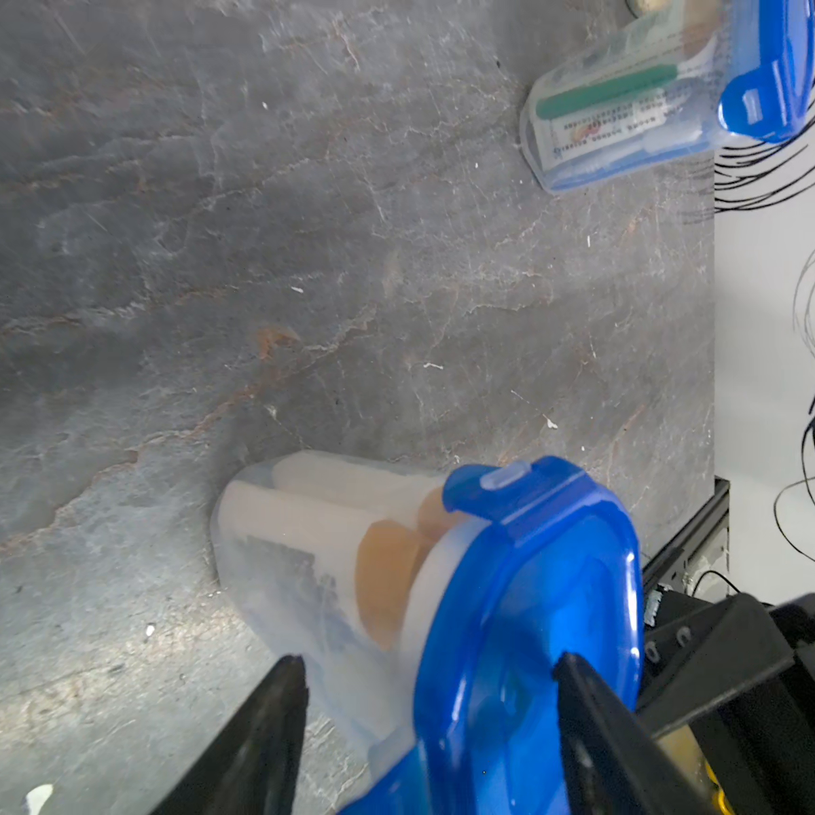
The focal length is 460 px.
**Question:** Lateral shift needed to align the end effector with the blue lid seen at (529, 600)?
A: 0.021 m left B: 0.021 m right
**Answer:** B

**Question:** For alignment with the blue lid seen at (529, 600), how much vertical motion in the tool frame does the gripper need?
**Answer:** 0.013 m up

**Question:** How far away does the blue lid seen at (529, 600) sit from the point where this was shot?
A: 0.094 m B: 0.051 m
**Answer:** A

